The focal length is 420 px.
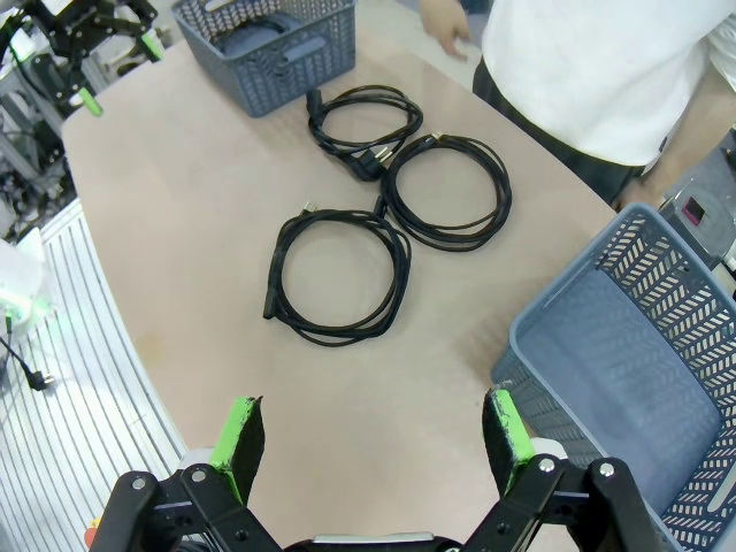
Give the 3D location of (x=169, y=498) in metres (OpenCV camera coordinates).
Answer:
(-0.048, 0.052, 0.083)

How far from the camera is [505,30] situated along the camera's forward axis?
49.9 cm

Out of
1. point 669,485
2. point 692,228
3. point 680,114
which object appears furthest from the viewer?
point 692,228

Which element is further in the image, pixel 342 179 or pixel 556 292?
pixel 342 179

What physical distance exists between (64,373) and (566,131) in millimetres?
908

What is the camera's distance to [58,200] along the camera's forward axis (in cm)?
167.3

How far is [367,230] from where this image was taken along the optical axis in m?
0.50

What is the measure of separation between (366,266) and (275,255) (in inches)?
4.18

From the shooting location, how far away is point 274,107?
59.1 centimetres

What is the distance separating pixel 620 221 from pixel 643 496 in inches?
11.82

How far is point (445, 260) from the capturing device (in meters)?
0.47

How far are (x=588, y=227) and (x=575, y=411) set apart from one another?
23.8 cm

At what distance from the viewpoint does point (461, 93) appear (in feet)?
1.94

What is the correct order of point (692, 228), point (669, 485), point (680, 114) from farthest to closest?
point (692, 228), point (680, 114), point (669, 485)

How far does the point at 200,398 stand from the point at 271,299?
13.8cm

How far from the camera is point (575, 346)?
42.1 cm

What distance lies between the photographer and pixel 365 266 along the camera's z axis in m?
0.48

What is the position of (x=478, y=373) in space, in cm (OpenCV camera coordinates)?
(11.6, 9.3, 42.0)

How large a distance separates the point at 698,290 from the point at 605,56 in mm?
301

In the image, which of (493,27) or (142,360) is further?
(493,27)

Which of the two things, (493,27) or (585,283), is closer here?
(585,283)

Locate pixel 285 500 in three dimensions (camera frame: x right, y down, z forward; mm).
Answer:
(-84, 220, 377)

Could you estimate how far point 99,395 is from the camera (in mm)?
568
